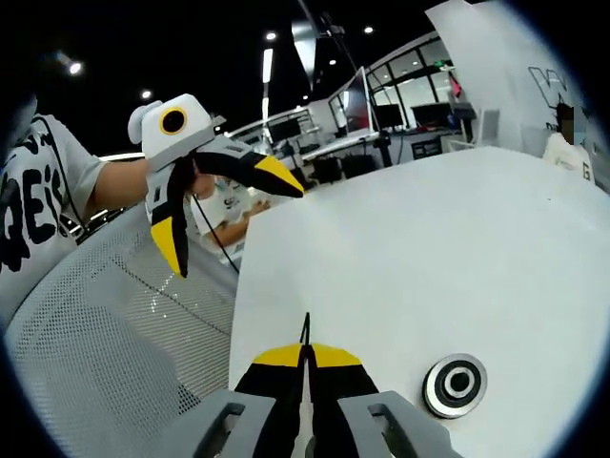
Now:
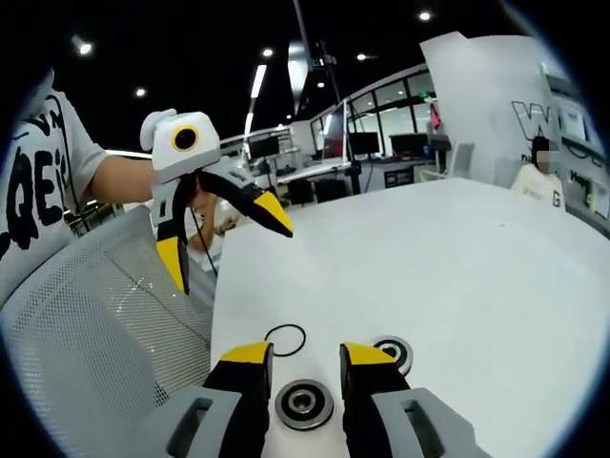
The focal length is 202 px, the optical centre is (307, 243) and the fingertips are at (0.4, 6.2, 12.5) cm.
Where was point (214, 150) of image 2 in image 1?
[207, 128]
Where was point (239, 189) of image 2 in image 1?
[238, 160]
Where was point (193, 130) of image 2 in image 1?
[181, 111]
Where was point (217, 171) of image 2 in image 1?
[213, 148]
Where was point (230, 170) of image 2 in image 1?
[226, 145]
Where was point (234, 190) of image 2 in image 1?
[233, 162]
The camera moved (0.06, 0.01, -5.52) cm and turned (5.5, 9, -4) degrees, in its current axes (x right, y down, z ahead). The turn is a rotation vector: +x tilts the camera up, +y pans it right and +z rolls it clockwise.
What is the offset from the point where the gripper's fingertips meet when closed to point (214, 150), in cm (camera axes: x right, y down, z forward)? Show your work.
In image 1: (207, 128)
Lens distortion: too large to triangulate
Depth: about 17.8 cm
Right of the camera: about -9.6 cm
Down from the camera: about -9.6 cm
From the fingertips = (right, down, depth) - fingertips = (-9.6, -9.6, 17.8) - (0.4, 6.2, 12.5) = (-10.0, -15.8, 5.3) cm
Between the fingers? no
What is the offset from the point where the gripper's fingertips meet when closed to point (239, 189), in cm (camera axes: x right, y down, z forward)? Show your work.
In image 1: (238, 160)
Lens distortion: small
With the camera's turn undone = (238, 160) rotated by (-5.5, -9, 4) degrees = (209, 171)
Disparity in x = 209 - 239 = -30 px
Pixels from centre = 209 - 307 = -98 px
Depth = (focal length * move right - pixels from centre * move ahead) / disparity = (202 * 0.06 - (-98) * (-5.52)) / (-30) = (12.12 - 540.96) / (-30) = -528.84 / (-30) = 17.6 cm
Right of the camera: about -6.3 cm
Down from the camera: about -5.0 cm
From the fingertips = (right, down, depth) - fingertips = (-6.3, -5.0, 17.6) - (0.4, 6.2, 12.5) = (-6.7, -11.2, 5.1) cm
Between the fingers? no
